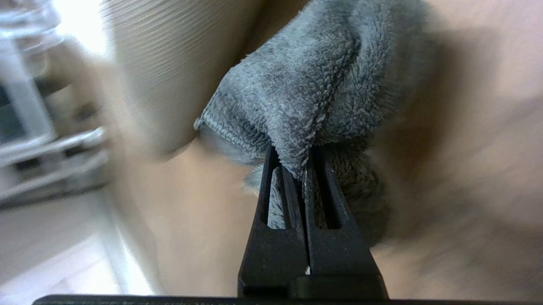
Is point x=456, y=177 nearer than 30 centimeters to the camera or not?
yep
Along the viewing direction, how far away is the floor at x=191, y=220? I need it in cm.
The camera is 52.4 centimeters from the floor at x=191, y=220.
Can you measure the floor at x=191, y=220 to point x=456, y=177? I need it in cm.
That's roughly 45.5 centimeters.
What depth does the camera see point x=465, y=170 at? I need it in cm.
Around 17.3 centimeters.
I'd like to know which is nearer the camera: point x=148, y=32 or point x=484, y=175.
Point x=484, y=175 is in front.
